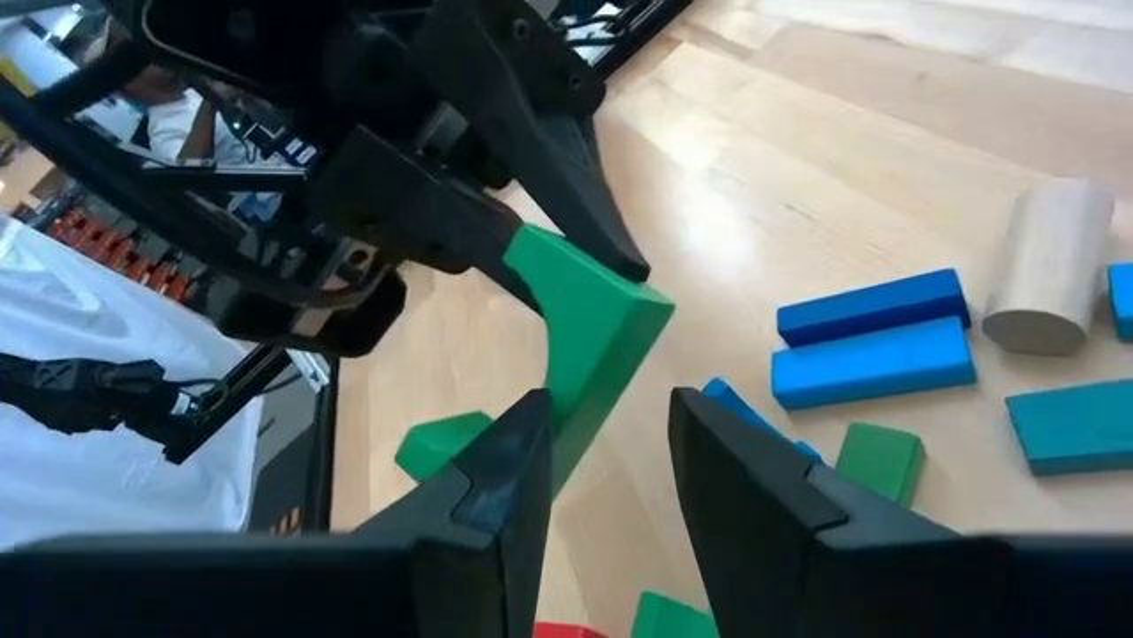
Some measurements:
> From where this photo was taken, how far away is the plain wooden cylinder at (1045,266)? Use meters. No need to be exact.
0.20
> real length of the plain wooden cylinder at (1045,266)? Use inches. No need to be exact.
3
